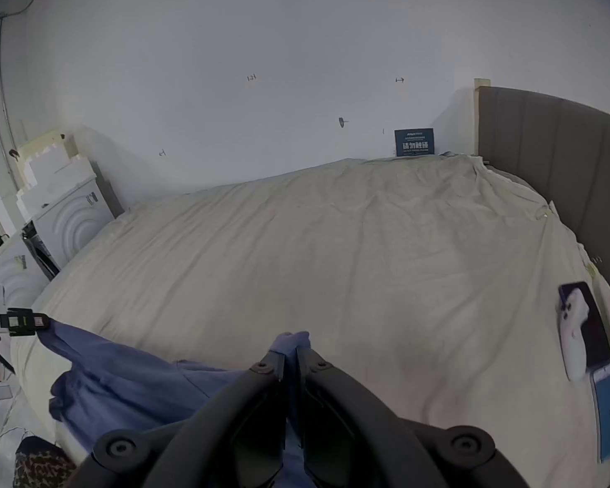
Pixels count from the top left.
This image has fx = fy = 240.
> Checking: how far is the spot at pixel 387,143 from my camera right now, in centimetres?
94.3 cm
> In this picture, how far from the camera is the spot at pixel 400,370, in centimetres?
26.2 cm
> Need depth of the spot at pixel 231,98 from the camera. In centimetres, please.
91.9 cm
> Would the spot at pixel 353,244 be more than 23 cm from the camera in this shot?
yes
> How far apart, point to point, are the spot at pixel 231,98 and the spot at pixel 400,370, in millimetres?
1151 mm
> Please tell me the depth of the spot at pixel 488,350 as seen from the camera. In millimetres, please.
235 mm
